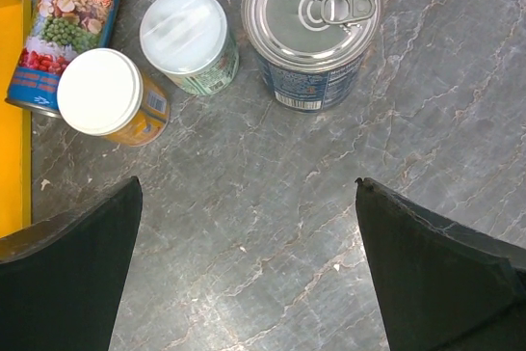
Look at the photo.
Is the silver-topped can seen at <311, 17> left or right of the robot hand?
right
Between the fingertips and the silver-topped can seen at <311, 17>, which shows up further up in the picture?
the silver-topped can seen at <311, 17>
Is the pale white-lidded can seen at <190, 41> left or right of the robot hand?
left
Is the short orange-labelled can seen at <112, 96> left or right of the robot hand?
left
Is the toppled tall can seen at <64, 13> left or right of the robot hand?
left
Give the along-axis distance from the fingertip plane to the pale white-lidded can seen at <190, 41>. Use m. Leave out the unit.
0.156
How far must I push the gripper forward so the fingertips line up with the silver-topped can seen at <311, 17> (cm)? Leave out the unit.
12.5
